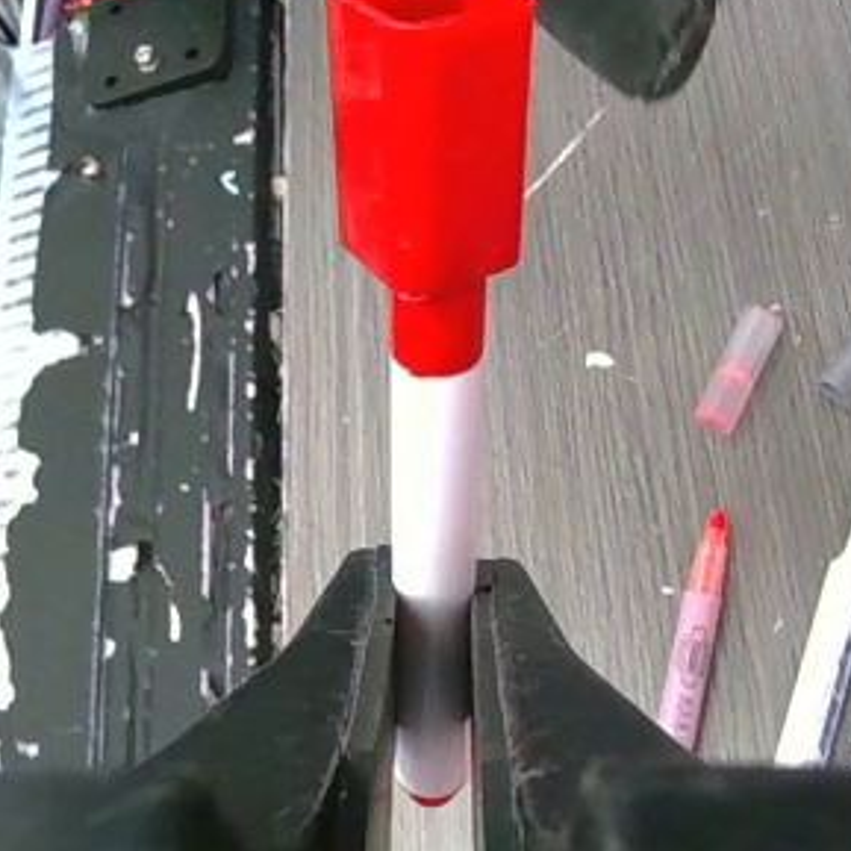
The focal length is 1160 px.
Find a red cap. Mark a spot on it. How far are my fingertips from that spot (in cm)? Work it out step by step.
Where the fingertips would meet: pixel (435, 582), depth ~ 14.9 cm
Red cap: pixel (431, 48), depth ~ 8.5 cm
Ahead = object depth - fingertip depth = 8.5 - 14.9 = -6.4 cm
Right of the fingertips ~ 0.1 cm
Down from the fingertips ~ -4.7 cm
Distance = sqrt(ahead**2 + right**2 + down**2) = sqrt((-6.4)**2 + 0.1**2 + (-4.7)**2) = 7.9 cm
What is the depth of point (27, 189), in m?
0.497
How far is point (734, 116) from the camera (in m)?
0.388
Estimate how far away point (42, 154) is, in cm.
50.1
